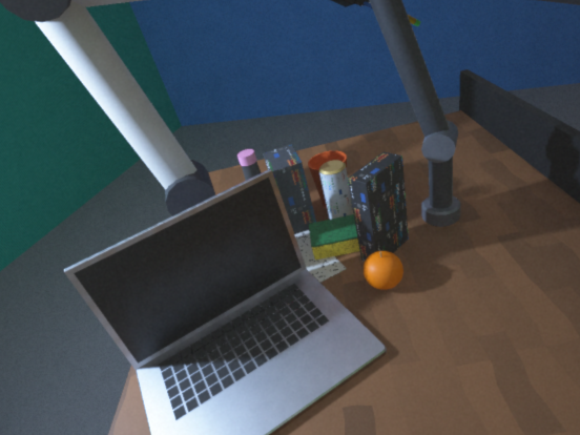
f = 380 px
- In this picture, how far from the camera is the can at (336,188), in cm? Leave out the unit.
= 75.1
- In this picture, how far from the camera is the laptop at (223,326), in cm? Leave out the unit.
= 63.7
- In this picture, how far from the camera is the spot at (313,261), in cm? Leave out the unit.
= 73.7
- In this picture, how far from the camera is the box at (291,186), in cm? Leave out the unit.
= 75.6
